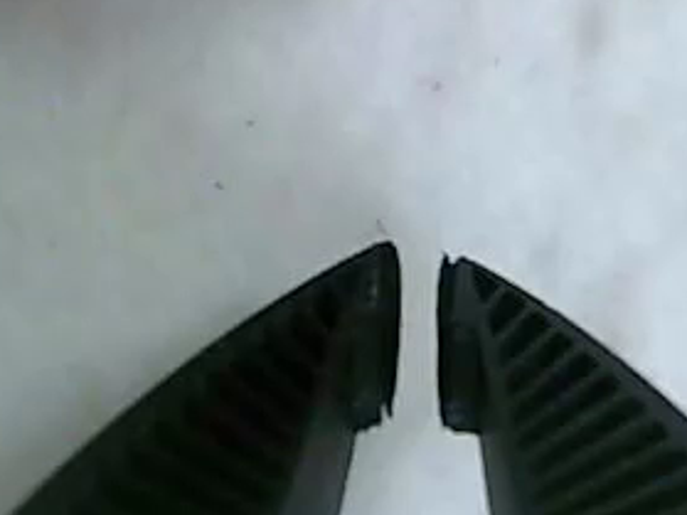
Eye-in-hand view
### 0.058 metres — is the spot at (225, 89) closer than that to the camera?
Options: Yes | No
No

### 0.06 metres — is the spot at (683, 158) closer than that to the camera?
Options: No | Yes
No

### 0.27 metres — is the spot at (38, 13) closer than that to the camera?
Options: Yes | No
Yes

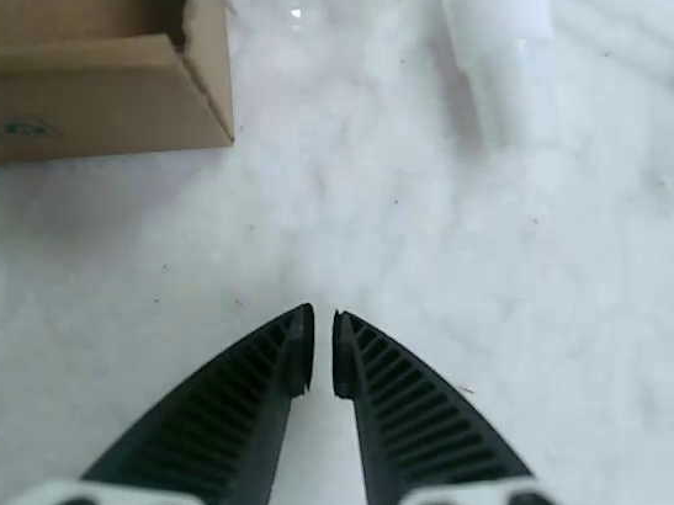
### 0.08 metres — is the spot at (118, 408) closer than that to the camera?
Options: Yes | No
No

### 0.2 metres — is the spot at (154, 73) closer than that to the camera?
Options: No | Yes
Yes

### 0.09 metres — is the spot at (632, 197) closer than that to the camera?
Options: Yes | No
No

